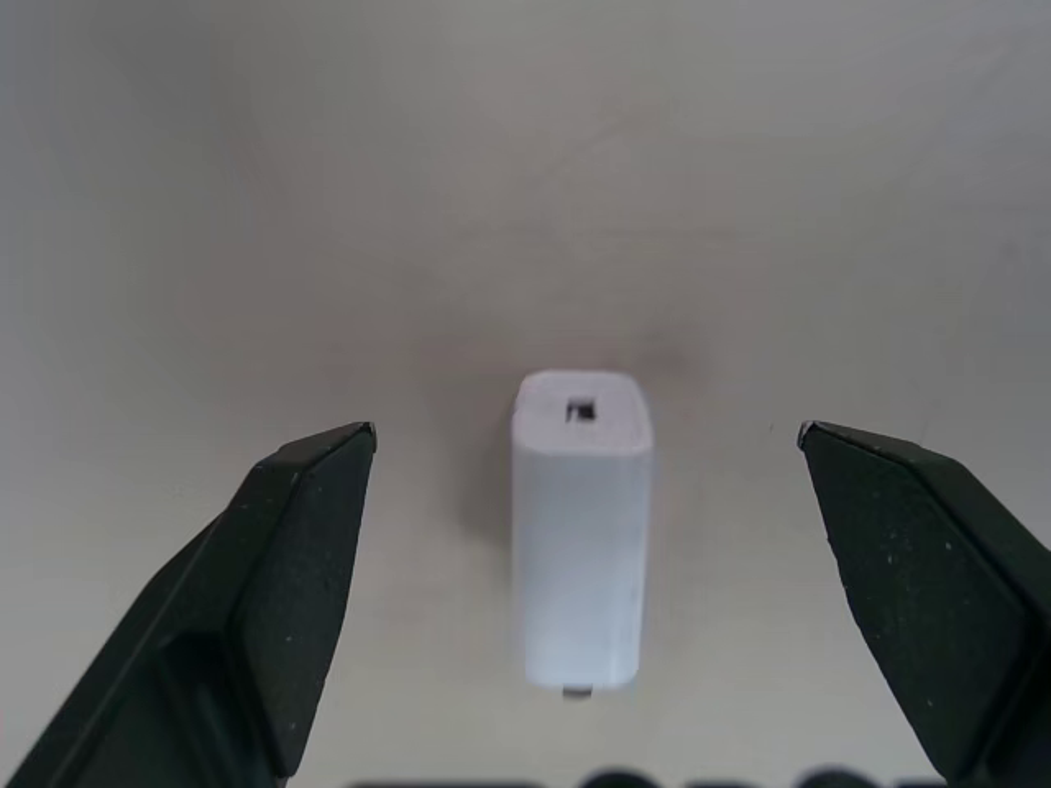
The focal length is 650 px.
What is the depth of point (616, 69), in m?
0.109
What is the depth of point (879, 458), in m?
0.082
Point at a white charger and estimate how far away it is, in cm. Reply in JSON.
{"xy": [578, 552], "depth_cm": 10.7}
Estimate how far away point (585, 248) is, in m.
0.121
